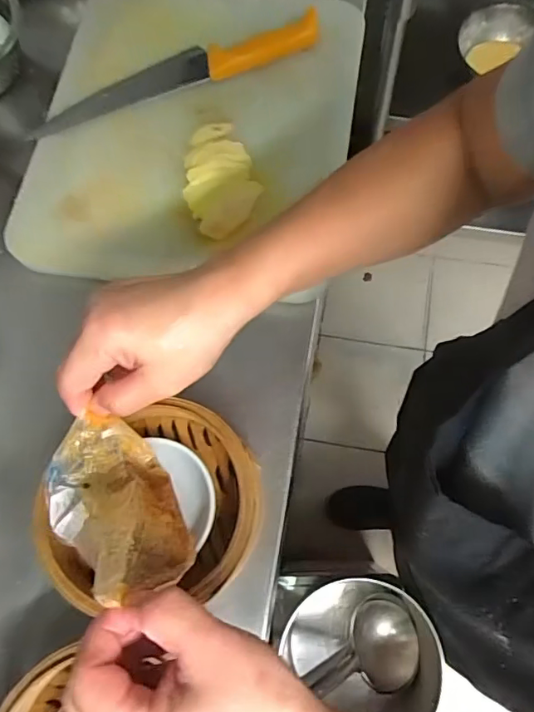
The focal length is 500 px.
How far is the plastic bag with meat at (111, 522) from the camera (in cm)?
32.1
